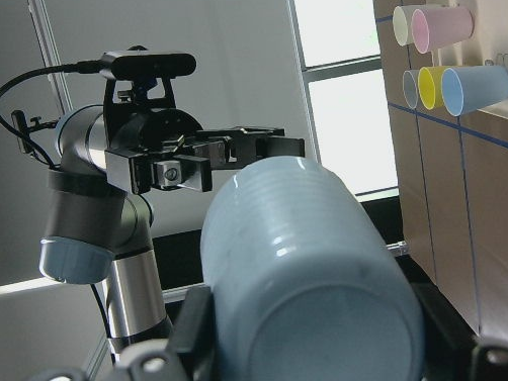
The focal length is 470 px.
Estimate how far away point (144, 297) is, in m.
0.62
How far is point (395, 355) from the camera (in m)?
0.13
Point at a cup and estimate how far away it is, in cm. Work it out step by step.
Location: (471, 88)
Opposite edges: (469, 67), (482, 106)
Apparent size = sqrt((482 - 469)**2 + (106 - 67)**2) = 41 px
True size ~ 6.3 cm
Distance = focal length * true size / apparent size = 470 * 6.3 / 41 = 72.2 cm
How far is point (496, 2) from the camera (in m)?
0.71
